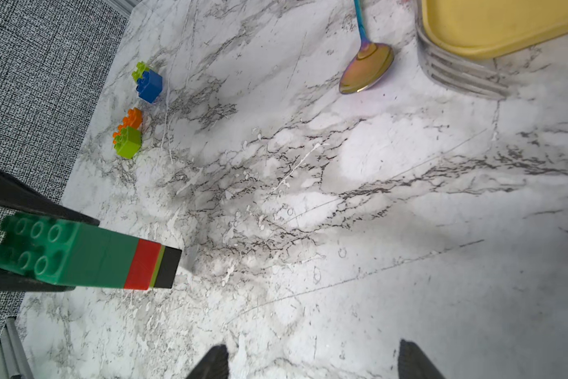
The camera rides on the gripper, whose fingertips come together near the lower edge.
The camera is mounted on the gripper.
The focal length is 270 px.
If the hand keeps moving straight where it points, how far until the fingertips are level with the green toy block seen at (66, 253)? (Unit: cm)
6.6
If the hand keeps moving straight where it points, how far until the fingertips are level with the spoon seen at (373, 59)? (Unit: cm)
14.0
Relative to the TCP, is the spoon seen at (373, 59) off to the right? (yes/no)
yes
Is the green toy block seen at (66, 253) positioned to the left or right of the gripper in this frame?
left
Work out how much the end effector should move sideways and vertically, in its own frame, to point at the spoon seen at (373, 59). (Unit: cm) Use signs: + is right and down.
(4.0, -8.9)
